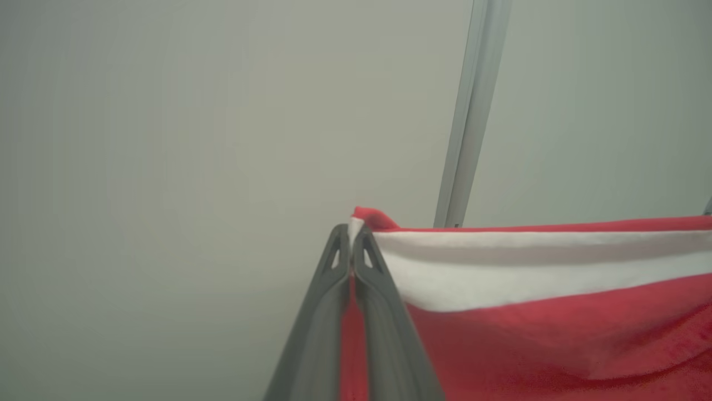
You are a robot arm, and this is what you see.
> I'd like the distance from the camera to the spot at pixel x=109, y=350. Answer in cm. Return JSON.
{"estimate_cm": 38.7}
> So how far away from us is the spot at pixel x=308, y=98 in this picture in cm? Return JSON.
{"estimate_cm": 38.0}
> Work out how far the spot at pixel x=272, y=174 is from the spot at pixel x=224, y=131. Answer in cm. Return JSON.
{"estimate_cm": 8.3}
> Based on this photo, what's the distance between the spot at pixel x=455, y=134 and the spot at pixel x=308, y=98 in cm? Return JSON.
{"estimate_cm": 23.3}
